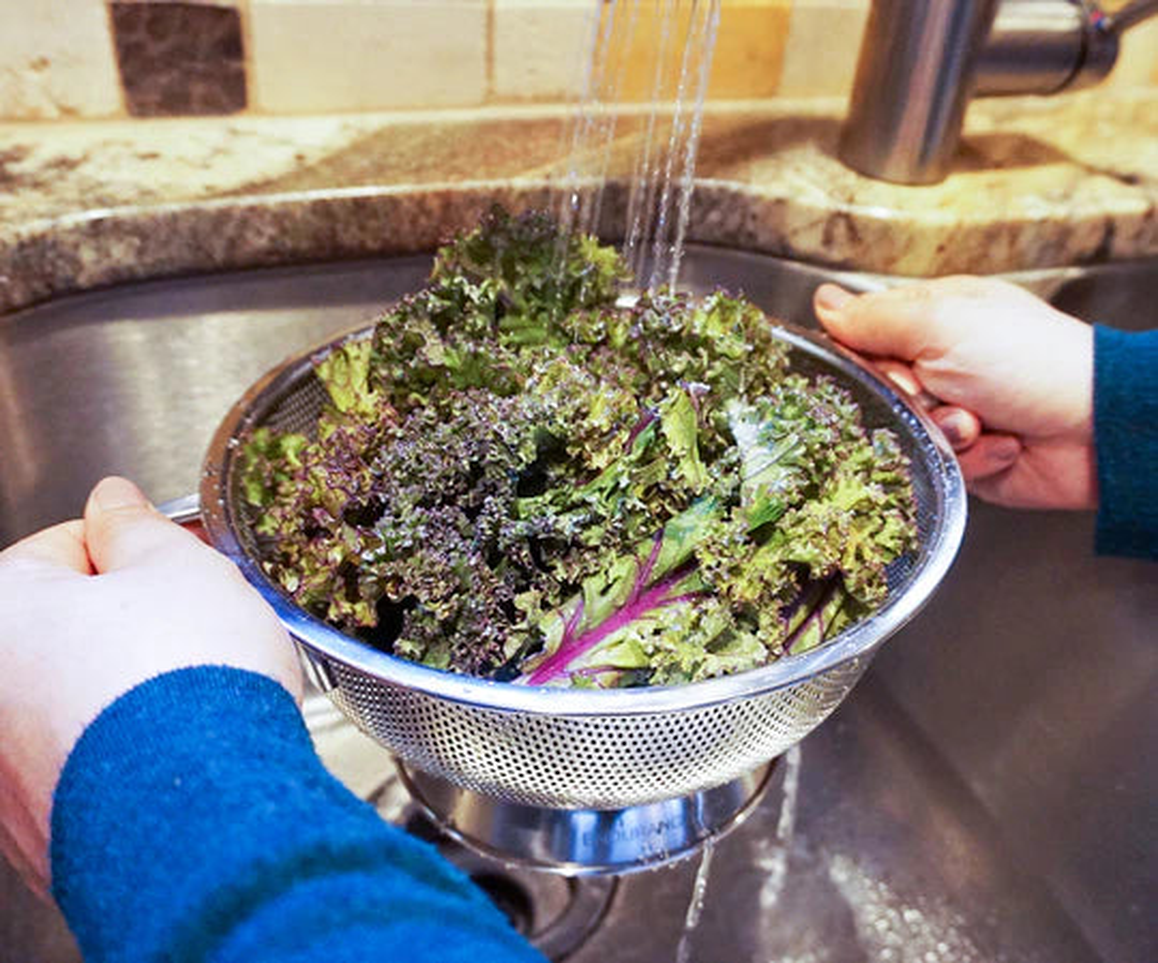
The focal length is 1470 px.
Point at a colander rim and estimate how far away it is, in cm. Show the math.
Pixel: (592, 700)
Opposite edges: (245, 571), (946, 571)
Span in pixels = 946 - 245 = 701 px
Actual span: about 20.5 cm
Distance = focal length * actual span / span in pixels = 1470 * 20.5 / 701 = 43.0 cm
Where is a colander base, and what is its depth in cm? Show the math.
Pixel: (586, 824)
Opposite edges: (440, 824), (758, 803)
Span in pixels = sqrt((758 - 440)^2 + (824 - 803)^2) = 319 px
Actual span: about 11.5 cm
Distance = focal length * actual span / span in pixels = 1470 * 11.5 / 319 = 53.0 cm
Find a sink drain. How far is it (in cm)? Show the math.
Pixel: (528, 893)
Opposite edges: (372, 801), (595, 929)
Span in pixels = sqrt((595 - 372)^2 + (929 - 801)^2) = 257 px
Actual span: about 11.1 cm
Distance = focal length * actual span / span in pixels = 1470 * 11.1 / 257 = 63.5 cm
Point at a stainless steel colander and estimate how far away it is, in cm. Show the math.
Pixel: (588, 721)
Opposite edges: (299, 638), (936, 586)
Span in pixels = sqrt((936 - 299)^2 + (638 - 586)^2) = 639 px
Actual span: about 19.3 cm
Distance = focal length * actual span / span in pixels = 1470 * 19.3 / 639 = 44.4 cm
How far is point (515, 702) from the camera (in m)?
0.410
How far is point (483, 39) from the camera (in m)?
0.677
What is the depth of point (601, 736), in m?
0.426
